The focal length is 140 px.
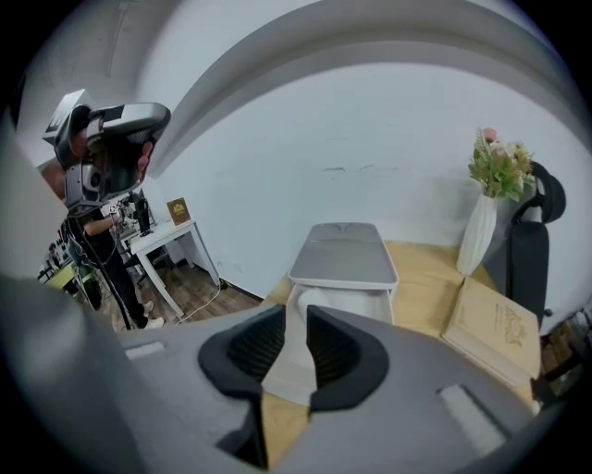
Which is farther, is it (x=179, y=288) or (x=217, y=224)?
(x=179, y=288)

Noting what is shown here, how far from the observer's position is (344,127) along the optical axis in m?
0.38

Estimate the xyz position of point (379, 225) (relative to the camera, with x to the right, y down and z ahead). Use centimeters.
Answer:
(30.4, -3.9, 46.6)

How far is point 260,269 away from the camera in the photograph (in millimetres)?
936

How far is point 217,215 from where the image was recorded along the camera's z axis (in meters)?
0.92

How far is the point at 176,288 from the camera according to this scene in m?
1.33

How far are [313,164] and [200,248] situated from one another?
1.27 meters

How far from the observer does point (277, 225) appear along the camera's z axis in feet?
2.28

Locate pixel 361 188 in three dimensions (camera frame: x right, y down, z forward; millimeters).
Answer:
(223, -164, 443)

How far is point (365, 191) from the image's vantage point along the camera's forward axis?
1.444 feet

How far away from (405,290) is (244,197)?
2.554 ft

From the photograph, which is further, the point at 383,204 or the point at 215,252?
the point at 215,252

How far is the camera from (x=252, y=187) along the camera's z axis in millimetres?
664

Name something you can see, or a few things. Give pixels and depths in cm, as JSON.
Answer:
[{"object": "box", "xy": [319, 300], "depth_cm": 22.7}, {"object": "lid", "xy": [344, 252], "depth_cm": 30.7}]

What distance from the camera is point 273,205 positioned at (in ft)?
2.12

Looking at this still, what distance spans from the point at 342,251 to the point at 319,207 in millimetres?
279

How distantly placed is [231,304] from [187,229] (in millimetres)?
786
